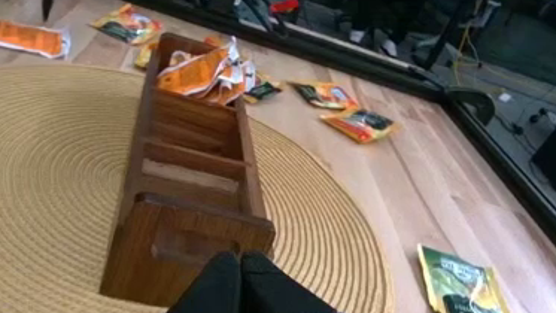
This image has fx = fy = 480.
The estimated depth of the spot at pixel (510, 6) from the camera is 5006 mm.
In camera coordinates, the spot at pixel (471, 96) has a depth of 771 mm.
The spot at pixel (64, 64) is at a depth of 438 mm.
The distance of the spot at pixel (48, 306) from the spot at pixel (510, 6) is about 5482 mm.
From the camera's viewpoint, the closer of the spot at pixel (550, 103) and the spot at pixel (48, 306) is the spot at pixel (48, 306).
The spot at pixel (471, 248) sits 435 mm from the camera.
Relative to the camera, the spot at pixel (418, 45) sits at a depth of 4835 mm.
